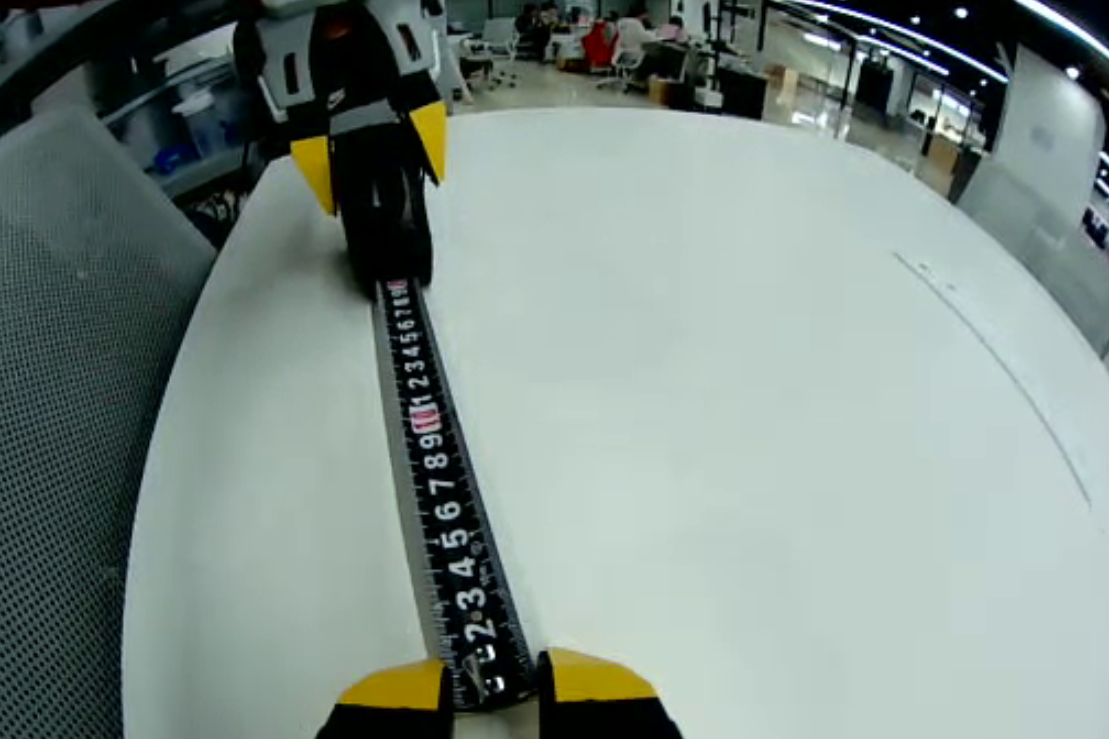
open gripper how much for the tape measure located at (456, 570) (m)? 0.027
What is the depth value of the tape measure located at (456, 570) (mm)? 134
